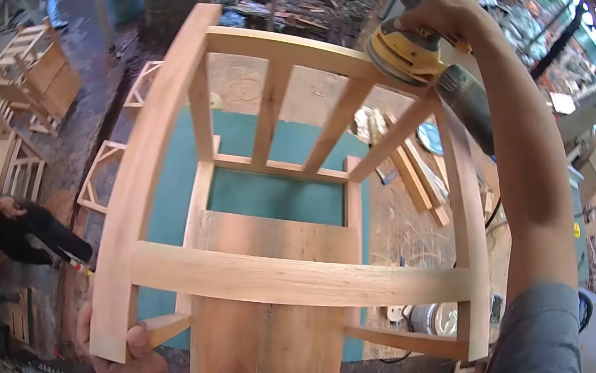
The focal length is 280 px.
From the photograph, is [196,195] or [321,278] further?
[196,195]

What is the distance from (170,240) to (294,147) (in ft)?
1.444

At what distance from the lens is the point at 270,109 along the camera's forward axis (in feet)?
1.659

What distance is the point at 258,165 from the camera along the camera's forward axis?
27.94 inches

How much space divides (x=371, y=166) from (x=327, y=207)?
0.169 m

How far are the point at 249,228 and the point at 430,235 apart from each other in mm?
608

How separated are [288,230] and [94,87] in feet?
7.009

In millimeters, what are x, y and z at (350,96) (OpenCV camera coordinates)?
(91, -156, 462)

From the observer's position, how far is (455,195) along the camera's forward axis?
1.125 feet

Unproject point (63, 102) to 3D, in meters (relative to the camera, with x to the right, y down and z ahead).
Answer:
(-1.669, -0.643, 1.406)

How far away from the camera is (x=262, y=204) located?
72.4cm

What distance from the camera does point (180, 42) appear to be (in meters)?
0.320

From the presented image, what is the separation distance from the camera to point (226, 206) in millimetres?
707

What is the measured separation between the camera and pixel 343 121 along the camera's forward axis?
514 millimetres

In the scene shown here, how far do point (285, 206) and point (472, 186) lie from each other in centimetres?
49.5

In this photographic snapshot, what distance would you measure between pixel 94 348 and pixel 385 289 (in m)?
0.292

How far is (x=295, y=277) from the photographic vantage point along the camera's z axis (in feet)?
0.790

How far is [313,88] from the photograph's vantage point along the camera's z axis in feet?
3.100

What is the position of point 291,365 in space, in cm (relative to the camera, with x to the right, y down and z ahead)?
(-1.5, 43.0, 57.4)
